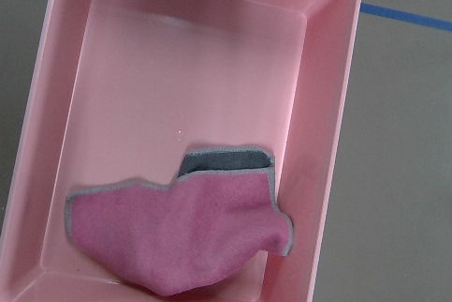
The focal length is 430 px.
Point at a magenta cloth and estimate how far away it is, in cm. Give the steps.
Position in the image: (174, 239)
Edges: (80, 248), (287, 218)
Apparent size = sqrt((287 - 80)**2 + (248 - 218)**2) = 209 px
Physical size ~ 19.9 cm
Distance from the camera = focal length * physical size / apparent size = 430 * 19.9 / 209 = 40.9 cm
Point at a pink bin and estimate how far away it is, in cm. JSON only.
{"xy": [190, 36], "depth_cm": 44.4}
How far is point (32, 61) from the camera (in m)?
0.43
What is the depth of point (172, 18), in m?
0.44
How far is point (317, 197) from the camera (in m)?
0.36
